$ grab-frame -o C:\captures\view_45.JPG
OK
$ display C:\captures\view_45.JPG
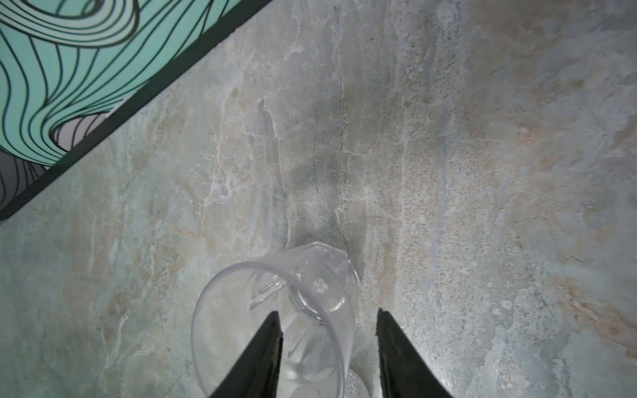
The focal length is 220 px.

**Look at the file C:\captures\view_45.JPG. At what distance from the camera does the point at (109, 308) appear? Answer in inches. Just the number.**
11.1

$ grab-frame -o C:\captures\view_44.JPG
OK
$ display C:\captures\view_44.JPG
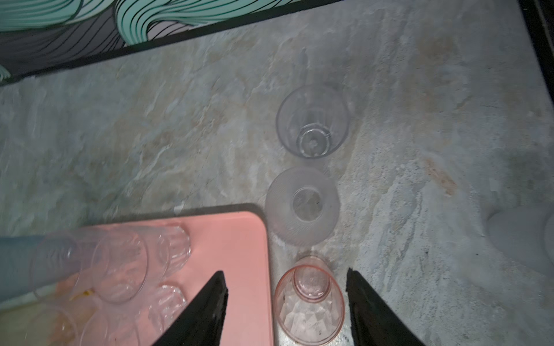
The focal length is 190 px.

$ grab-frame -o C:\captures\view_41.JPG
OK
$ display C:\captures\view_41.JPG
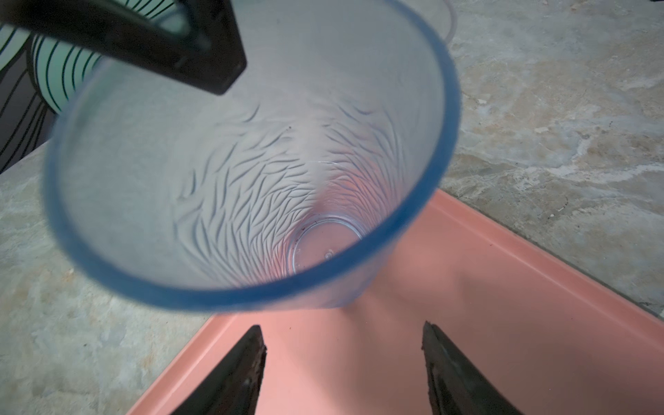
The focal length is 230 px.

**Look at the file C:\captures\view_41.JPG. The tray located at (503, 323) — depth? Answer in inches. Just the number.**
5.8

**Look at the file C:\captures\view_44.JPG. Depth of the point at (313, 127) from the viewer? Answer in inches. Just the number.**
12.6

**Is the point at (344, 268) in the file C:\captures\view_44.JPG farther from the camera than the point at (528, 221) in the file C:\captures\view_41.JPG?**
Yes.

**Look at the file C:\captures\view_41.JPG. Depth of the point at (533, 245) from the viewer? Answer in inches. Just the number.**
6.0

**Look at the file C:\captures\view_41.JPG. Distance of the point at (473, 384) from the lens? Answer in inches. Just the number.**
2.5

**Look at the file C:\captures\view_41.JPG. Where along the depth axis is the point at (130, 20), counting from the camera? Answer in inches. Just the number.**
2.2

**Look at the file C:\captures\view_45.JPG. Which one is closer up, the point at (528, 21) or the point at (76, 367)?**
point at (528, 21)

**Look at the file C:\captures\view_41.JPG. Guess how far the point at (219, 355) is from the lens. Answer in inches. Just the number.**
6.1

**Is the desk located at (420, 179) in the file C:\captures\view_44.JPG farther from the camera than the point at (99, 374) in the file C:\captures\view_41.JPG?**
Yes.

